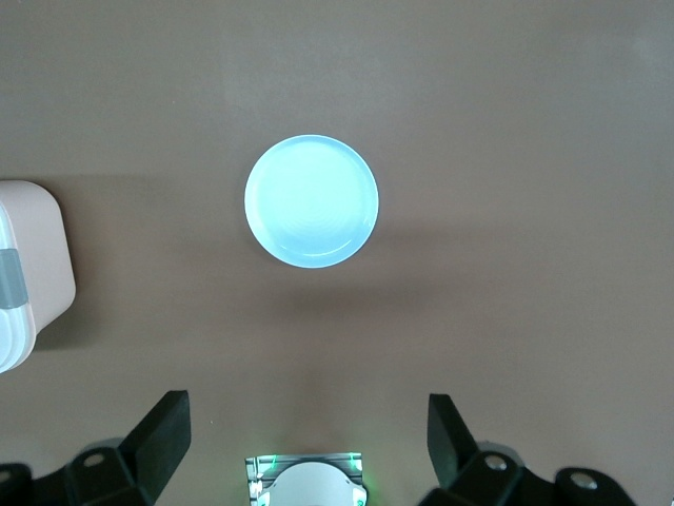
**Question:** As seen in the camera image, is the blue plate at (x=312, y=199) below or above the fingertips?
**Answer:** Above.

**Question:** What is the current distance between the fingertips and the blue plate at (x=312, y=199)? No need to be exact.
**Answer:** 0.44 meters.

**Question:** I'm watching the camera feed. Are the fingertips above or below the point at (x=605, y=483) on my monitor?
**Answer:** Above.

